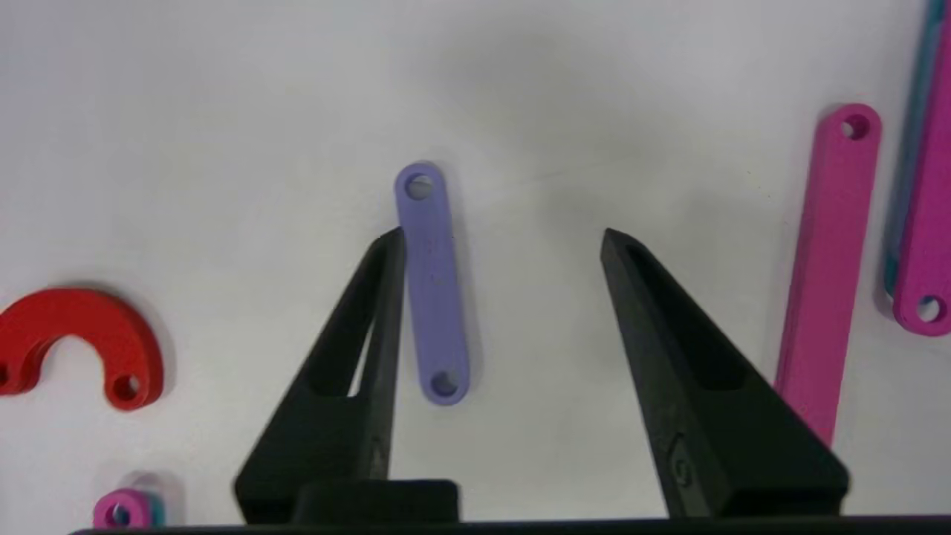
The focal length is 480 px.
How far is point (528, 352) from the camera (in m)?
0.177
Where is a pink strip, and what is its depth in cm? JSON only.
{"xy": [823, 284], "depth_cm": 16.4}
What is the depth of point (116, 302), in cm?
18.0
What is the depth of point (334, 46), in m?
0.184
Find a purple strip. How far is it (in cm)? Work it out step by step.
Location: (440, 350)
Edges: (417, 163), (449, 404)
Apparent span = √((449 − 417)² + (404 − 163)²) = 243 px
Real span ≈ 8.7 cm
Depth = focal length × real span / apparent span = 480 × 8.7 / 243 = 17.2 cm
